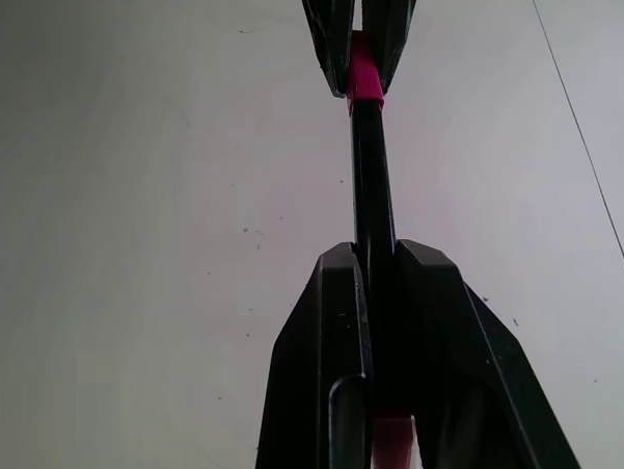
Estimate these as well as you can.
Need depth of the marker located at (x=372, y=186) from the camera.
Answer: Approximately 9.5cm.
How far back from the lens is the spot at pixel (x=372, y=82)?
Answer: Approximately 10.8cm.
Which is the more faraway one, the spot at pixel (x=564, y=86) or the spot at pixel (x=336, y=35)?
Answer: The spot at pixel (x=564, y=86).
Which has the larger distance to the camera, the spot at pixel (x=433, y=269) or the spot at pixel (x=199, y=415)?
Answer: The spot at pixel (x=199, y=415).
If you measured straight from the marker located at (x=372, y=186) to the spot at pixel (x=517, y=353) with a ruler, what would you get?
Answer: Approximately 4.8cm.
How far into the scene is the spot at pixel (x=517, y=353), counting from the camera?
Answer: Approximately 6.2cm.
